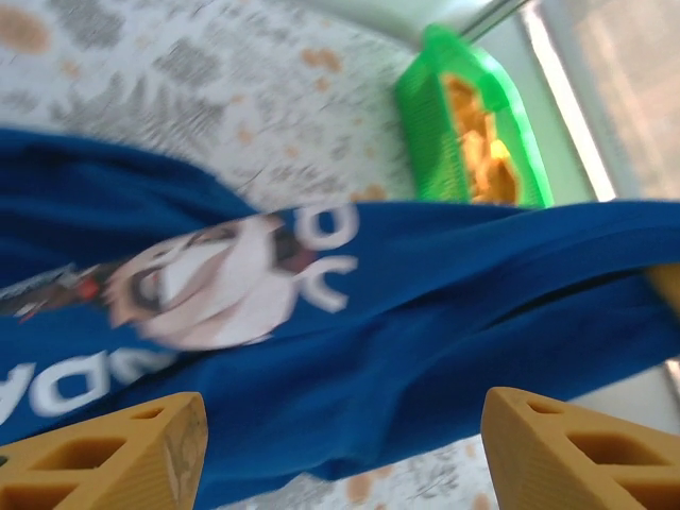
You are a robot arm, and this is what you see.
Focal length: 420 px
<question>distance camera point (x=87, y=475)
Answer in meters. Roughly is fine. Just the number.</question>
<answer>0.06</answer>
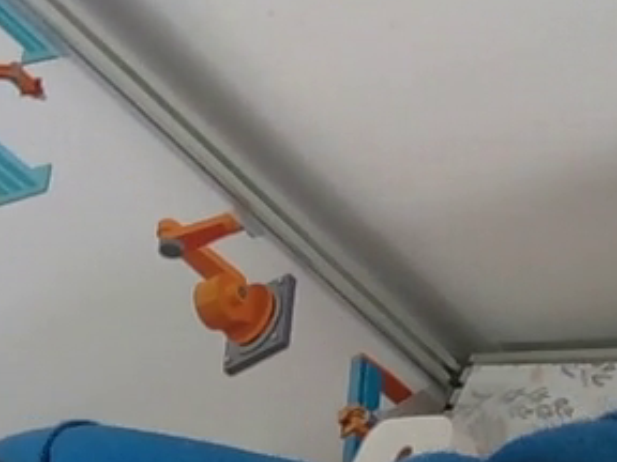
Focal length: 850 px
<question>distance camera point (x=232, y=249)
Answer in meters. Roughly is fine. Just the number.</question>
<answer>0.89</answer>
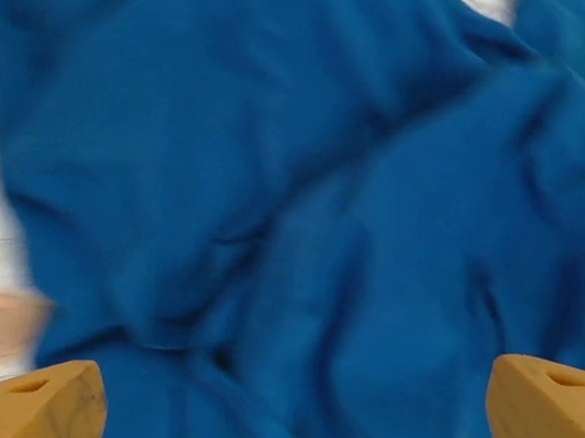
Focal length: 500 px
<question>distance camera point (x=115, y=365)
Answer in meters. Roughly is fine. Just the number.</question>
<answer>0.21</answer>
